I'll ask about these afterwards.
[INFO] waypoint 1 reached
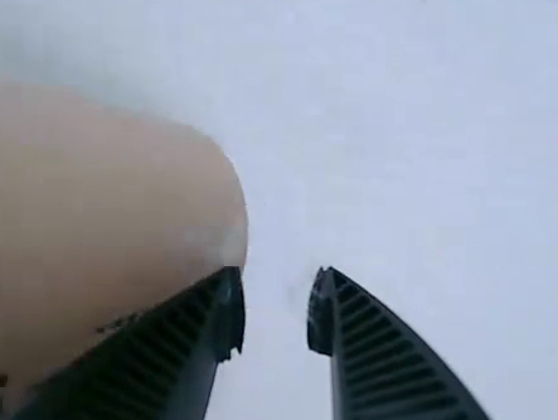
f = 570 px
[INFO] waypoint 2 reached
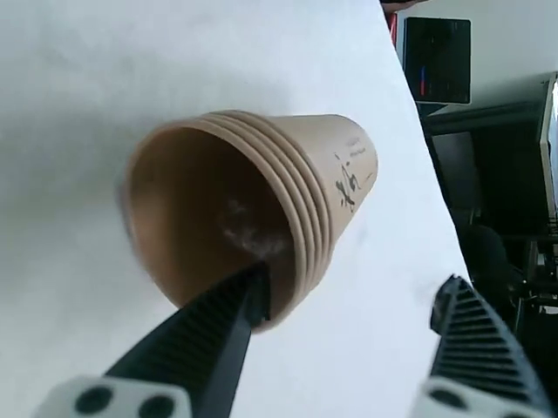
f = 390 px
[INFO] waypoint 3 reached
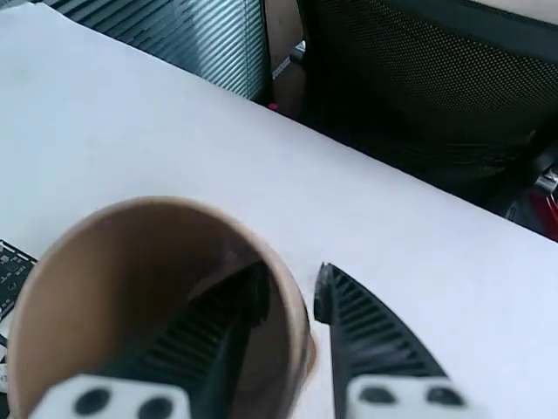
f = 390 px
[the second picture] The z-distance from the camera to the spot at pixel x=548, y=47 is 1443 millimetres.
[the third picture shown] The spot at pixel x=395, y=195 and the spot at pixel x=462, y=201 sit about 71 millimetres from each other.
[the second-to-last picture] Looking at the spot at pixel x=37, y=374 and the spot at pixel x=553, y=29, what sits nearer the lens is the spot at pixel x=37, y=374.
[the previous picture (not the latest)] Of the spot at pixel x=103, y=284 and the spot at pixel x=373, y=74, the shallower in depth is the spot at pixel x=103, y=284.
